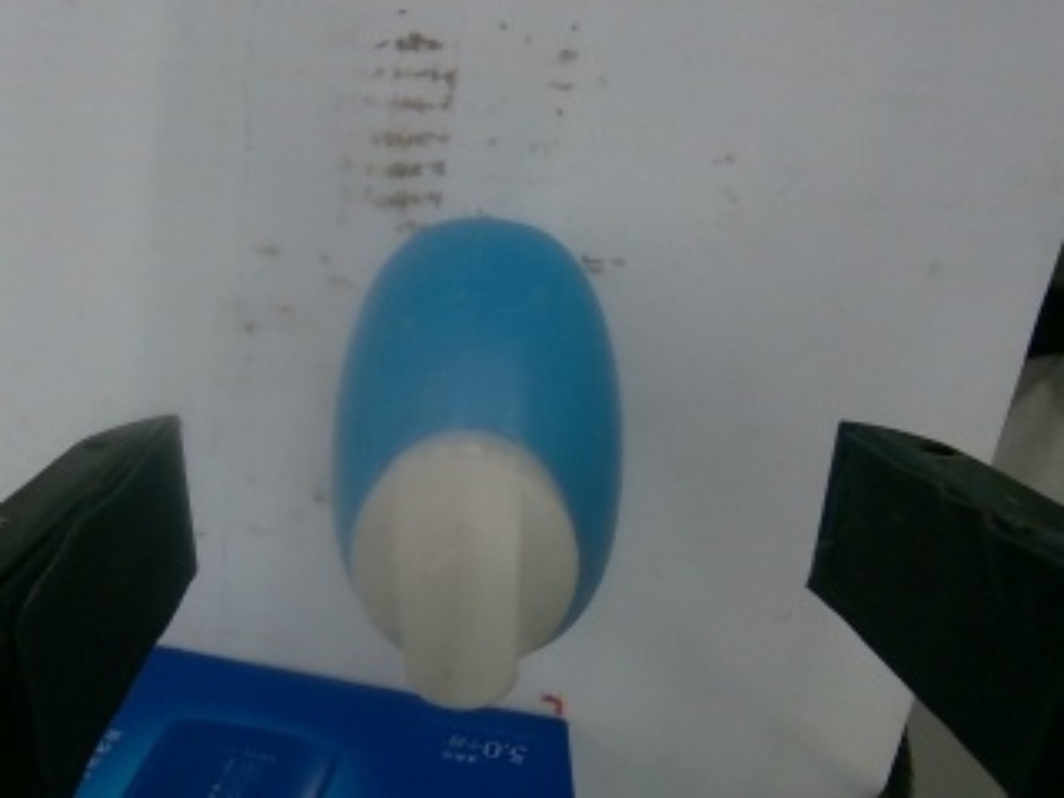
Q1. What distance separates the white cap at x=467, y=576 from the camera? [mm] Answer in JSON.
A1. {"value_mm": 95}

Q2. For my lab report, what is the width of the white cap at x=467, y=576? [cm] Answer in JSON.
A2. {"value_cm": 3.2}

